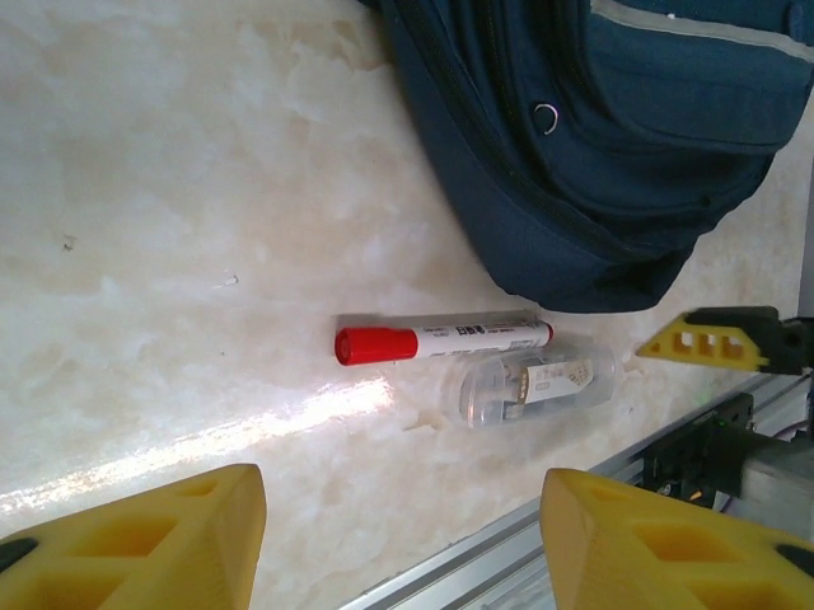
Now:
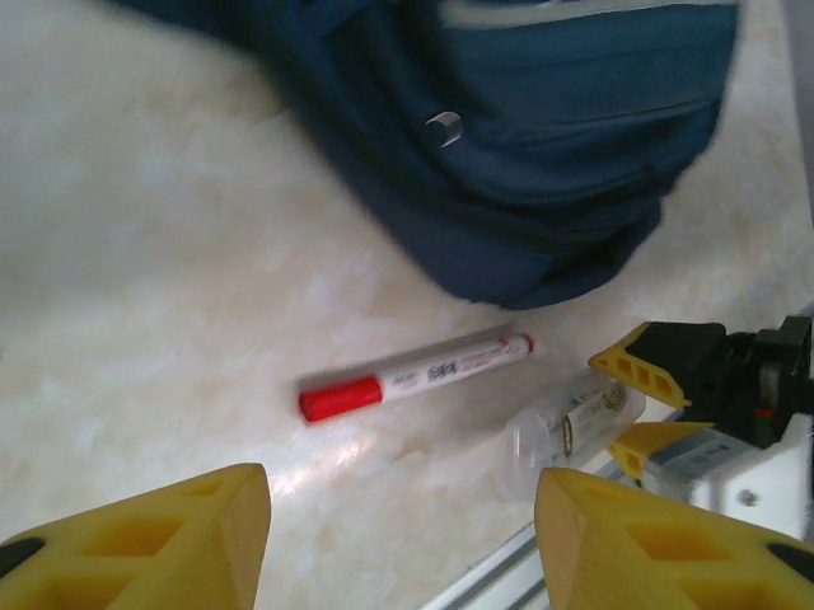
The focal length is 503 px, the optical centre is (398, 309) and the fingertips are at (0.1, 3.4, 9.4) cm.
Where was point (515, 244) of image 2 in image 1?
[579, 245]
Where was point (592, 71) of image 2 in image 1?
[694, 93]
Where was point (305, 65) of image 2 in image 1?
[427, 24]
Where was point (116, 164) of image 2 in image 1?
[215, 78]
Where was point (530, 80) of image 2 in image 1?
[640, 88]
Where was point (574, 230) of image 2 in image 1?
[632, 244]
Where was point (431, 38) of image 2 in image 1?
[565, 20]
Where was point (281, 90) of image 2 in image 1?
[383, 44]
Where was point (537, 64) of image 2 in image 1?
[651, 73]
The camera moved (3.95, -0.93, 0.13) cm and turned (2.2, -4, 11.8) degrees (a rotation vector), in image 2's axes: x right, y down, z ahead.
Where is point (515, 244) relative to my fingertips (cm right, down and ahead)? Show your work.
Same point in image 1: (579, 245)
Lens distortion: small
Corrected for the turn = (579, 245) rotated by (-2.2, 4, -11.8) degrees = (603, 223)
Shift in x = 603 − 515 = 88 px
Pixels from centre = 603 − 398 = 205 px
Depth = (focal length × move right − pixels from centre × move ahead) ÷ shift = (503 × 3.95 − 205 × 0.13) ÷ 88 = (1986.85 − 26.65) ÷ 88 = 1960.2 ÷ 88 = 22.3 cm
Right of the camera = (x − centre x) × depth ÷ focal length = (515 − 398) × 22.3 ÷ 503 = 5.2 cm
Down from the camera = (y − centre y) × depth ÷ focal length = (244 − 309) × 22.3 ÷ 503 = -2.9 cm
Offset = (right, down, depth) − fingertips = (5.2, -2.9, 22.3) − (0.1, 3.4, 9.4) = (5.1, -6.3, 12.9) cm
Between the fingers? no
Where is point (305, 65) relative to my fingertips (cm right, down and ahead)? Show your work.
Same point in image 1: (427, 24)
Lens distortion: small
Corrected for the turn = (427, 24) rotated by (-2.2, 4, -11.8) degrees = (405, 45)
Shift in x = 405 − 305 = 100 px
Pixels from centre = 405 − 398 = 7 px
Depth = (focal length × move right − pixels from centre × move ahead) ÷ shift = (503 × 3.95 − 7 × 0.13) ÷ 100 = (1986.85 − 0.91) ÷ 100 = 1985.94 ÷ 100 = 19.9 cm
Right of the camera = (x − centre x) × depth ÷ focal length = (305 − 398) × 19.9 ÷ 503 = -3.7 cm
Down from the camera = (y − centre y) × depth ÷ focal length = (65 − 309) × 19.9 ÷ 503 = -9.7 cm
Offset = (right, down, depth) − fingertips = (-3.7, -9.7, 19.9) − (0.1, 3.4, 9.4) = (-3.8, -13.1, 10.5) cm
Between the fingers? no
